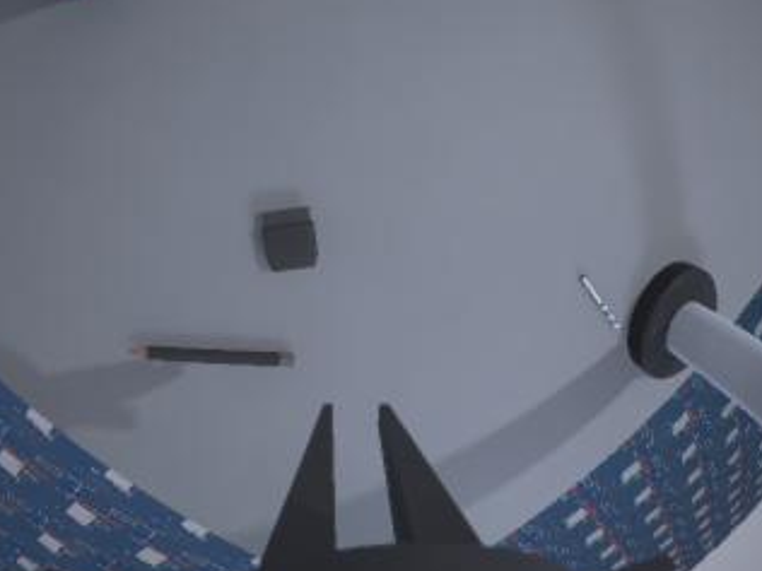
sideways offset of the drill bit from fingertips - 0.166 m to the right
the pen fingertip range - 0.115 m
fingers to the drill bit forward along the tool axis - 0.116 m
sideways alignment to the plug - 0.027 m to the left
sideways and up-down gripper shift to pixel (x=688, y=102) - 0.236 m to the right, 0.142 m up
